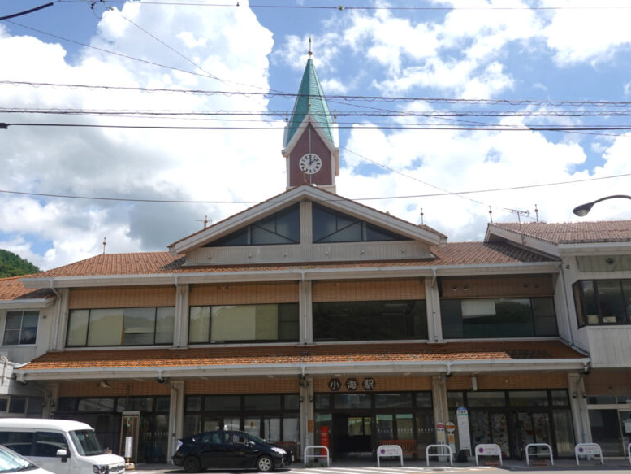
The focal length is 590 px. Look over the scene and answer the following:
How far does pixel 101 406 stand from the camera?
22.4m

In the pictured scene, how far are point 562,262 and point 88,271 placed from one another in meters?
18.4

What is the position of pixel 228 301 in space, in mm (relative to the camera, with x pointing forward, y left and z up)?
(23112, 3382, -2497)

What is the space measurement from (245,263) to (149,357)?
509 centimetres

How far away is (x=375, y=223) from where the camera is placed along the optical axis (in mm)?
23735

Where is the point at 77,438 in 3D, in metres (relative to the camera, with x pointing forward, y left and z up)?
(12.80, 5.13, -4.34)

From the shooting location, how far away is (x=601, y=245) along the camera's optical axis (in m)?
20.3

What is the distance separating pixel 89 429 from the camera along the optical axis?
44.6ft

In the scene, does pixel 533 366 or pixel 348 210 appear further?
pixel 348 210

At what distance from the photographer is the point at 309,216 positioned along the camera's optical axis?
24092 mm

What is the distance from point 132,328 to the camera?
76.2ft

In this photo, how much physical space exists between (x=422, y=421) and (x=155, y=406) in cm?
985

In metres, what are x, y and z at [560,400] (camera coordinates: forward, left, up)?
(21.25, -8.77, -5.84)

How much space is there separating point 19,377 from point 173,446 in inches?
231

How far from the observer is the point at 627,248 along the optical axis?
2032cm

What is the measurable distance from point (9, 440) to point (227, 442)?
7.09 metres

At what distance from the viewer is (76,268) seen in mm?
24761

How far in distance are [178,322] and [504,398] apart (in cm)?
1245

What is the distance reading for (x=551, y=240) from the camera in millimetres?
22069

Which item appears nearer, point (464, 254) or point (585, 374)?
point (585, 374)
